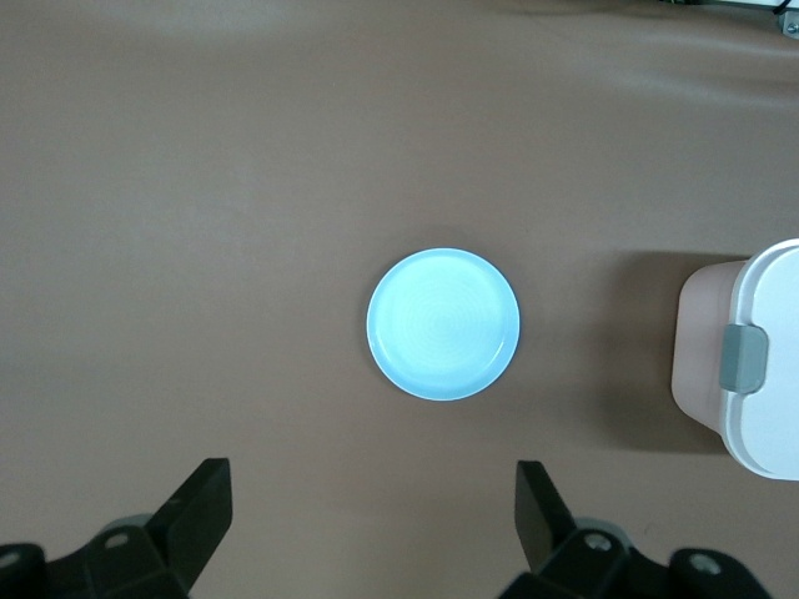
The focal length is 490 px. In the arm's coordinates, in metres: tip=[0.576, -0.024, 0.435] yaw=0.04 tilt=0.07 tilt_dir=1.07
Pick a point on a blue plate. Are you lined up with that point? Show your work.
Blue plate: at (442, 317)
Going straight down, the gripper lands at: (383, 346)
Offset right in the picture ≈ 0.073 m
Offset up in the picture ≈ 0.033 m
Picture right, in the arm's axes = (cos(yaw), sin(yaw)) = (cos(0.04), sin(0.04)) = (0.999, 0.040)
Picture up, in the arm's axes = (-sin(yaw), cos(yaw)) = (-0.040, 0.999)
Move = offset right × picture right + offset up × picture up = 0.073 × (0.999, 0.040) + 0.033 × (-0.040, 0.999) = (0.072, 0.036) m
New position = tip + move = (0.576, -0.024) + (0.072, 0.036) = (0.648, 0.012) m
Length of the move = √(0.072² + 0.036²) = 0.080 m
Lined up (within 0.02 m)? 0.080 ≥ 0.02, so no
